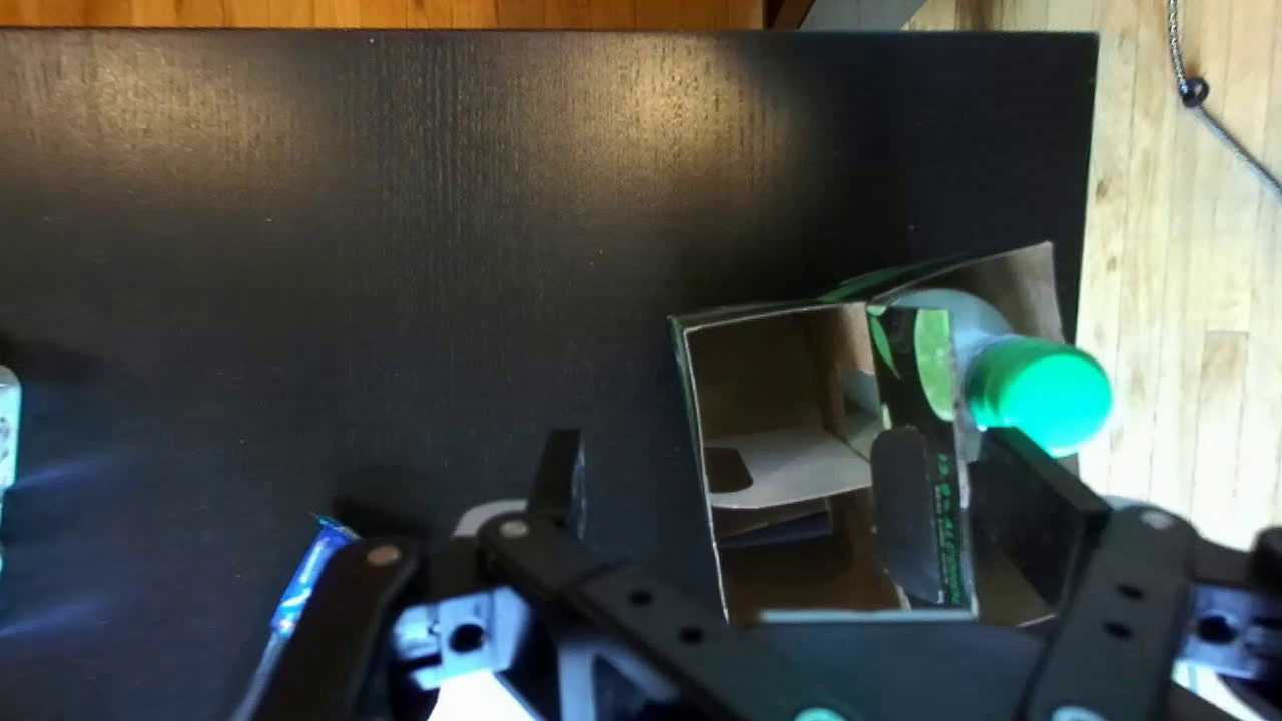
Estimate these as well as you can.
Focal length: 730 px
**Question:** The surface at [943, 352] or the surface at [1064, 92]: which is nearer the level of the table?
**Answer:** The surface at [1064, 92].

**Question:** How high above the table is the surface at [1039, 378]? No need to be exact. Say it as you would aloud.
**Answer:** One hundred seventy-three millimetres.

